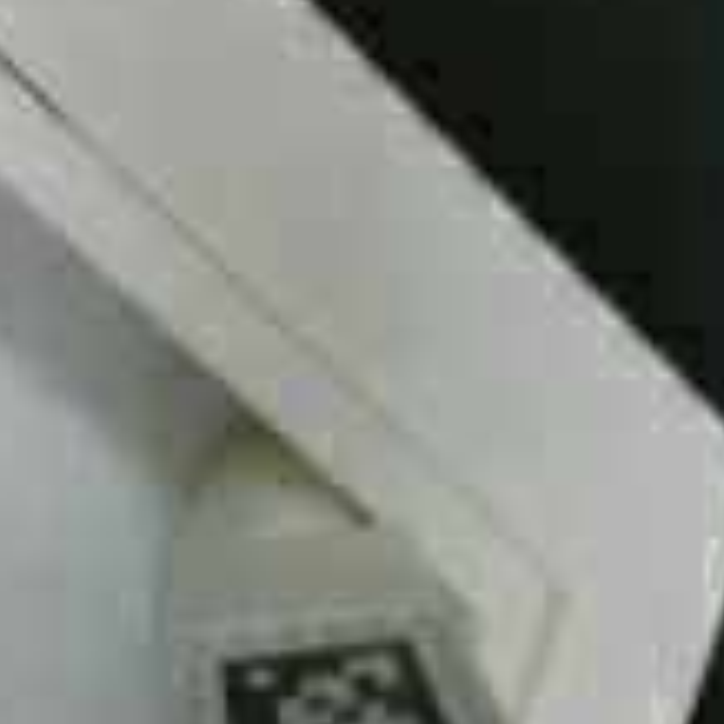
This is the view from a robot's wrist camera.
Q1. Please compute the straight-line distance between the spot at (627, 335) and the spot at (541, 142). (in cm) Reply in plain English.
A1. 3.0cm

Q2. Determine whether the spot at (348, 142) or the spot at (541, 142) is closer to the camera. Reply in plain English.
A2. The spot at (348, 142).

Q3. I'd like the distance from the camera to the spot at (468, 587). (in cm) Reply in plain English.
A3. Roughly 13.5cm from the viewpoint.

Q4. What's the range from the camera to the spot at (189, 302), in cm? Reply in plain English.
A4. Approximately 12.4cm.

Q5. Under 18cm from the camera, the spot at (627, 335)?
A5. yes

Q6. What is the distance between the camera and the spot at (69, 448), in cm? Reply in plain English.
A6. About 14.8cm.

